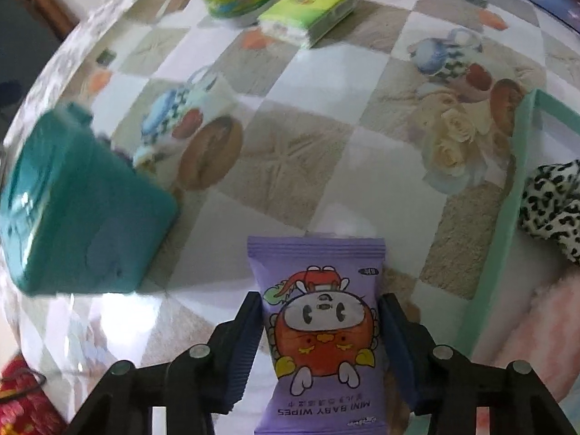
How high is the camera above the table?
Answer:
13.3 cm.
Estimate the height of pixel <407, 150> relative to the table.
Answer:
0.0 cm.
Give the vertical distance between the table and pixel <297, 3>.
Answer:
2.3 cm.
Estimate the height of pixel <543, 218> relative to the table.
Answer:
2.0 cm.
